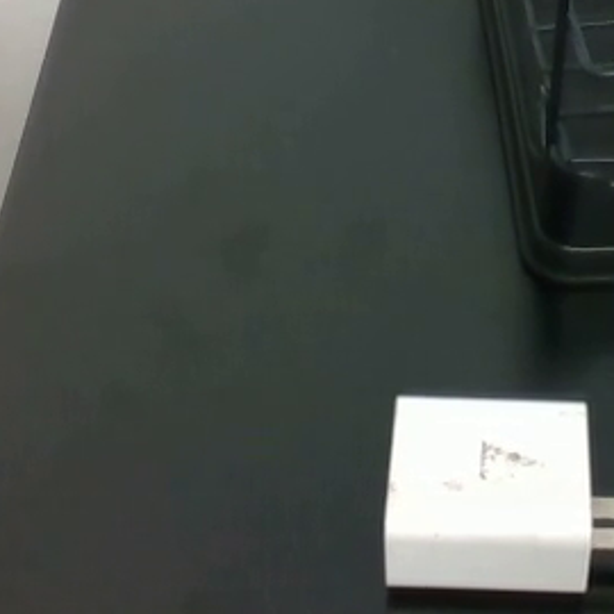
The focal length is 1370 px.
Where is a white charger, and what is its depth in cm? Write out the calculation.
Pixel: (494, 510)
Endpoints: (516, 589), (521, 400)
Size in pixels = sqrt((521 - 516)^2 + (589 - 400)^2) = 189 px
Physical size ≈ 5.1 cm
Depth = focal length * physical size / size in pixels = 1370 * 5.1 / 189 = 37.0 cm
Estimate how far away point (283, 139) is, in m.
0.544
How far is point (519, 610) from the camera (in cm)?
36.9
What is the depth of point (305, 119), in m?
0.556
